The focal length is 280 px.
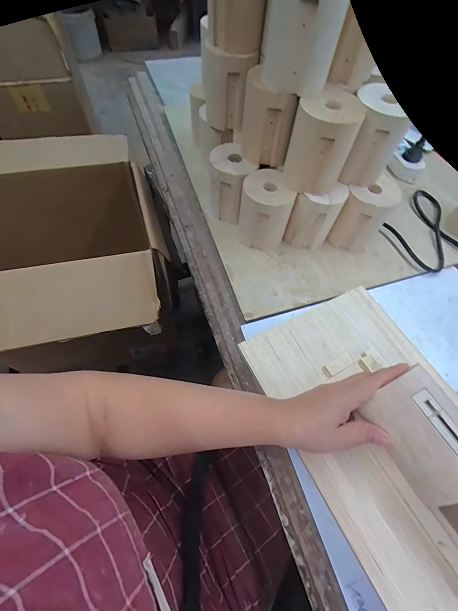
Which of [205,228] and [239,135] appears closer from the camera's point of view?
[239,135]

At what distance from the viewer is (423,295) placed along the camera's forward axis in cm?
44.9

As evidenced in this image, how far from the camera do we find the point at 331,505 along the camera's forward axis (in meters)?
0.283

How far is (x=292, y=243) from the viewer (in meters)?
0.473

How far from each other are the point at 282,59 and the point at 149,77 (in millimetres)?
596

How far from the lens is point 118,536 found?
180mm

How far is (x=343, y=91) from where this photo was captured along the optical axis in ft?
1.143

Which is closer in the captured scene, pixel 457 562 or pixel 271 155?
pixel 457 562

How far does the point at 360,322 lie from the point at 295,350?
4.08 inches

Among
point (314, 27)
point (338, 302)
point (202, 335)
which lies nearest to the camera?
point (314, 27)

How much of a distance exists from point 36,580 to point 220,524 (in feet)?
1.028

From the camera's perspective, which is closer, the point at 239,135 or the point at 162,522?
the point at 162,522

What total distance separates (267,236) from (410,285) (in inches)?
9.81

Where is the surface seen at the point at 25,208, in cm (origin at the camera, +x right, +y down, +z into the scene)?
(-49.2, -23.4, 67.1)

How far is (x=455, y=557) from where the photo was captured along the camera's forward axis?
0.835 ft

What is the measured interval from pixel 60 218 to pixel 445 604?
94.3 centimetres

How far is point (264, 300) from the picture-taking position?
16.70 inches

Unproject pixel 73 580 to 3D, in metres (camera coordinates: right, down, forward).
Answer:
(-0.074, 0.131, 0.132)

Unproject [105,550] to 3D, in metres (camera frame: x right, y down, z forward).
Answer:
(-0.072, 0.143, 0.162)

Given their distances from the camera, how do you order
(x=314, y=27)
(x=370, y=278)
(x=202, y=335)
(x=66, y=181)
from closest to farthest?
(x=314, y=27) < (x=370, y=278) < (x=66, y=181) < (x=202, y=335)

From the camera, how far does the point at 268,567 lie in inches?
14.35

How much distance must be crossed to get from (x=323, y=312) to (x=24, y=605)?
36.7 cm

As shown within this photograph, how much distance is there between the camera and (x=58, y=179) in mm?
604
